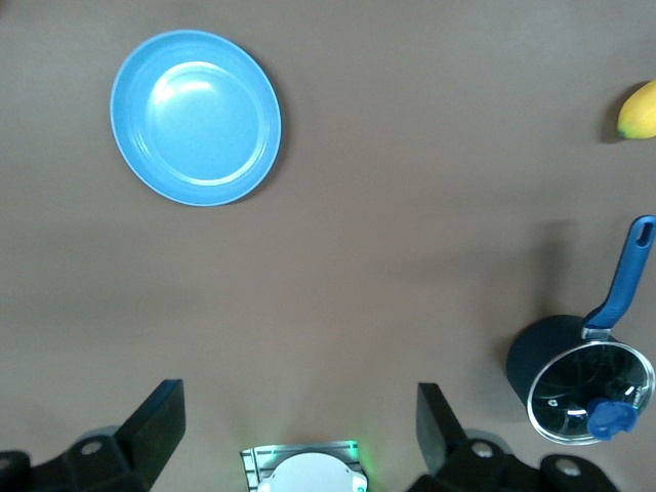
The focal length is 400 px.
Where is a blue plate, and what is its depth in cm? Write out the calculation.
Pixel: (195, 116)
Edge pixels: (195, 30), (195, 205)
Apparent size = 205 − 30 = 175 px
Physical size ≈ 20.3 cm
Depth = focal length × physical size / apparent size = 400 × 20.3 / 175 = 46.4 cm
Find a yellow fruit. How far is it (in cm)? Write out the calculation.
Pixel: (637, 110)
Edge pixels: (636, 91), (636, 138)
Apparent size = 138 − 91 = 47 px
Physical size ≈ 5.5 cm
Depth = focal length × physical size / apparent size = 400 × 5.5 / 47 = 46.8 cm
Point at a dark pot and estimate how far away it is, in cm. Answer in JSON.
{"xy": [578, 379], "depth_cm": 56.9}
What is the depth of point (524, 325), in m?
0.59
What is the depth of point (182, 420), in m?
0.15
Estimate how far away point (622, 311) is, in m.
0.49
